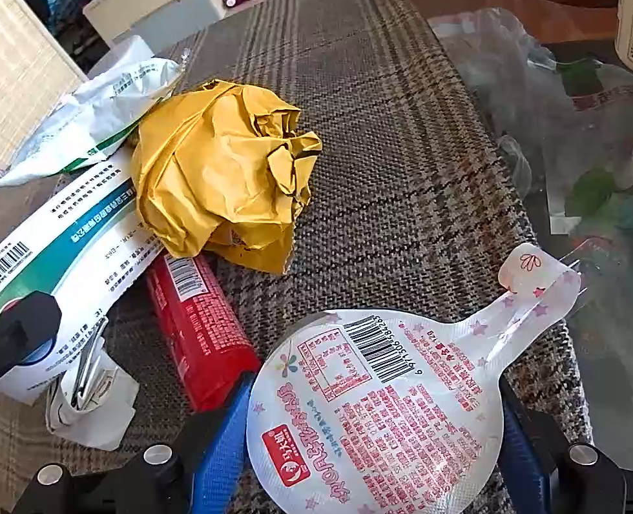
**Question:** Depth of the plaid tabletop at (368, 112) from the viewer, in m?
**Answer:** roughly 0.224 metres

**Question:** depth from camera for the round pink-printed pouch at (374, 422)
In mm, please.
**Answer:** roughly 91 millimetres

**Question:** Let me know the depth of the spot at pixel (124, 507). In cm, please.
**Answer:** roughly 5.7 centimetres

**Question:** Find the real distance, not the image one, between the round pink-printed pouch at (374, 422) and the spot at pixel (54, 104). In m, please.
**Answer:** roughly 1.269 metres

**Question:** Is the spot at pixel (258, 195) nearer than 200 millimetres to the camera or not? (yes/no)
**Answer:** yes

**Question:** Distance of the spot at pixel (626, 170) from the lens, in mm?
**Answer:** roughly 218 millimetres

